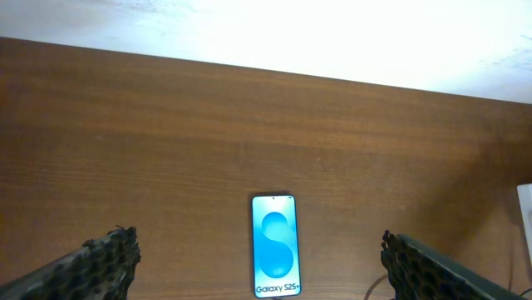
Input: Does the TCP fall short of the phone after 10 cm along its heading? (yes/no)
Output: yes
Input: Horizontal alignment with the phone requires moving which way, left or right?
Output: right
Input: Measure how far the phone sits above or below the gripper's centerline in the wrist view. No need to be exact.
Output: 26 cm down
